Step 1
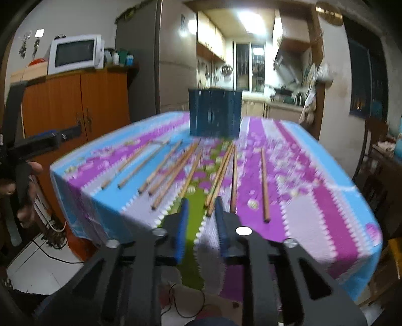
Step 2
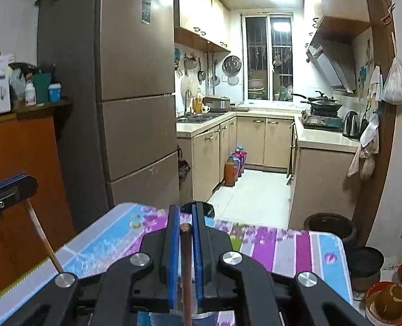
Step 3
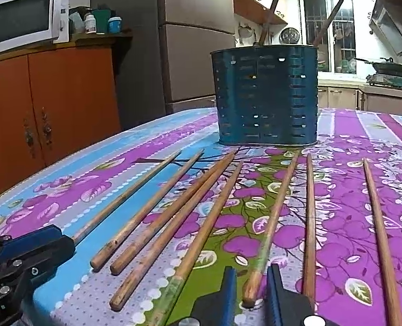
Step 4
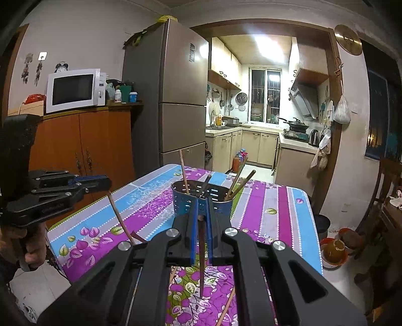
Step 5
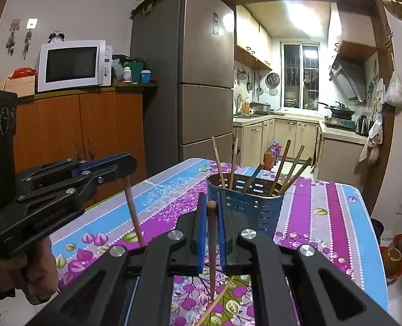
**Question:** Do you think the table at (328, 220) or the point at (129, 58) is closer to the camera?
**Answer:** The table at (328, 220).

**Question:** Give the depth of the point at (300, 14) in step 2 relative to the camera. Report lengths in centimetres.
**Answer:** ~276 cm.

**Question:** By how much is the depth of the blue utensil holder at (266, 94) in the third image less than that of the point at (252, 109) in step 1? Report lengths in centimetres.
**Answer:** 263 cm.

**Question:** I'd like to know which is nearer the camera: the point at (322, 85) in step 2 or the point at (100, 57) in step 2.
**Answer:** The point at (100, 57) in step 2.

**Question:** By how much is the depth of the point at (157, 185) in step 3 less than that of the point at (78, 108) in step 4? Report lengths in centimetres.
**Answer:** 36 cm.

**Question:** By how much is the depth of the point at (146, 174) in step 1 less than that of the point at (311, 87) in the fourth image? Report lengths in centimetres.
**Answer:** 132 cm.

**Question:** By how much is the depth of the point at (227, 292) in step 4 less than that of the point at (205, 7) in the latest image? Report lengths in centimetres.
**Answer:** 67 cm.

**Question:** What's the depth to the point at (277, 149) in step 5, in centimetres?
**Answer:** ~283 cm.

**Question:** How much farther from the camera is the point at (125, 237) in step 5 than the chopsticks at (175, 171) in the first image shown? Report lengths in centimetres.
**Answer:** 13 cm.

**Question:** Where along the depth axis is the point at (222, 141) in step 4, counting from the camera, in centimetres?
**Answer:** ~213 cm.

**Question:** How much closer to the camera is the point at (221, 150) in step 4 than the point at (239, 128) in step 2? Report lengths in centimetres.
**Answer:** 99 cm.

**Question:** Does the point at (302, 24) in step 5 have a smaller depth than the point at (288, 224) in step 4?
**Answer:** No.

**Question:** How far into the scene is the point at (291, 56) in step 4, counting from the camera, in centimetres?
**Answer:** ~179 cm.

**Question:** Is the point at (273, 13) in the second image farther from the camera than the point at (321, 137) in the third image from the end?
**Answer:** Yes.

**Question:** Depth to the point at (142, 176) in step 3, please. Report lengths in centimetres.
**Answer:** ~31 cm.

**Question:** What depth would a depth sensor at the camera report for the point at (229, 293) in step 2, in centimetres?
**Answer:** ~7 cm.

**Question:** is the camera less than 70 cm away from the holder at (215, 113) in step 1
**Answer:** Yes.

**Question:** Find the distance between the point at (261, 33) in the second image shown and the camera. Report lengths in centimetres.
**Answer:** ~315 cm.

